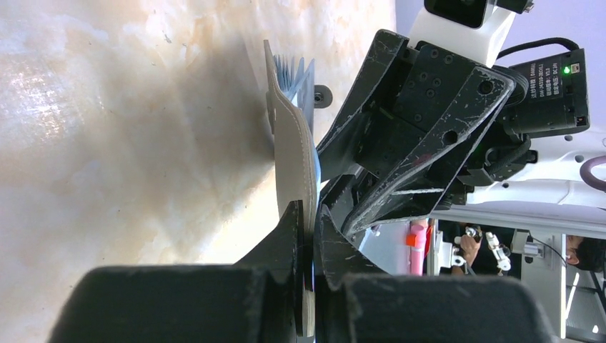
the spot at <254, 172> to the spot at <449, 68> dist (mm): 156
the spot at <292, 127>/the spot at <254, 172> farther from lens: spot at <254, 172>
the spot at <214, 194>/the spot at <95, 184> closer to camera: spot at <95, 184>
